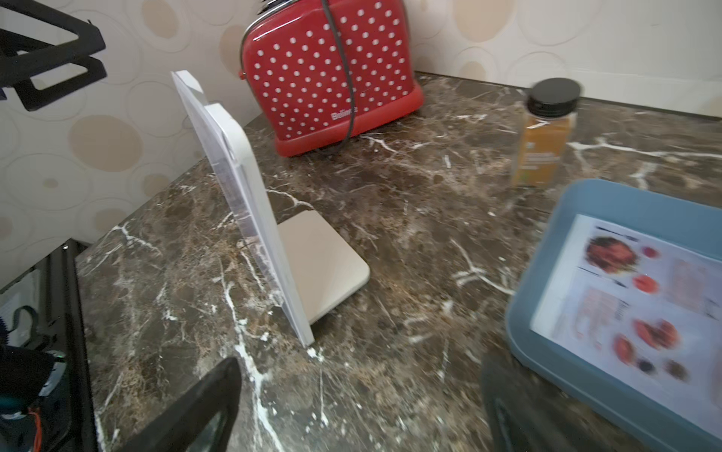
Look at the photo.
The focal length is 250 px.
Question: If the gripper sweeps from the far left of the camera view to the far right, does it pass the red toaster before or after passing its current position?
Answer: Before

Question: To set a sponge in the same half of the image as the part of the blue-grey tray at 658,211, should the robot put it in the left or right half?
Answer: Right

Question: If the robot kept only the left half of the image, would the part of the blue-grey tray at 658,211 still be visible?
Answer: No

